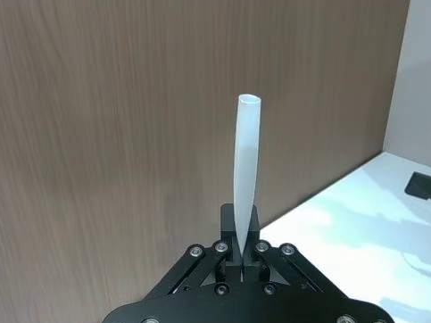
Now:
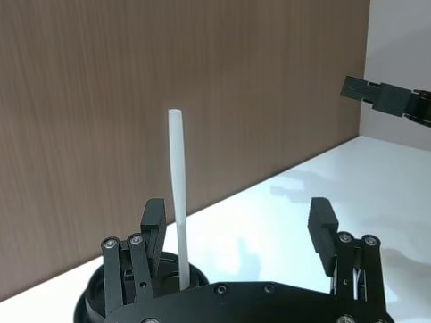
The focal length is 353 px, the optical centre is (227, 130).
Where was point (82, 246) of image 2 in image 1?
[115, 302]
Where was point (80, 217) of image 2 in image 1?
[114, 276]
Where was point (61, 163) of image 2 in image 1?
[95, 229]
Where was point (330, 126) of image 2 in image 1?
[356, 146]
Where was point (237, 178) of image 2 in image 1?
[265, 211]
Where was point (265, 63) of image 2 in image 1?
[300, 96]
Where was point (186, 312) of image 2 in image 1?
on the gripper
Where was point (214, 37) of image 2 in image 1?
[252, 77]
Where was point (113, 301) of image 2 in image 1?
on the gripper
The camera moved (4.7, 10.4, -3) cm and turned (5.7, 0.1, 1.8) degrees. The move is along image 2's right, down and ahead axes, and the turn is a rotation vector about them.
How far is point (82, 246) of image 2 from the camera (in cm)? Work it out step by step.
Match in image 1: (115, 302)
Lens distortion: small
With the camera's turn undone = (115, 302) rotated by (-5.7, -0.1, -1.8) degrees = (114, 352)
Disparity in y = 352 − 246 = 106 px
Pixels from centre = 352 − 130 = 222 px
Depth = (focal length × move down − pixels from centre × move ahead) / disparity = (353 × 10.4 − 222 × (-3)) / 106 = (3671.2 − (-666)) / 106 = 4337.2 / 106 = 40.9 cm
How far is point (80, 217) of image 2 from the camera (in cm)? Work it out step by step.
Match in image 1: (114, 276)
Lens distortion: small
With the camera's turn undone = (114, 276) rotated by (-5.7, -0.1, -1.8) degrees = (113, 323)
Disparity in y = 323 − 217 = 106 px
Pixels from centre = 323 − 130 = 193 px
Depth = (focal length × move down − pixels from centre × move ahead) / disparity = (353 × 10.4 − 193 × (-3)) / 106 = (3671.2 − (-579)) / 106 = 4250.2 / 106 = 40.1 cm
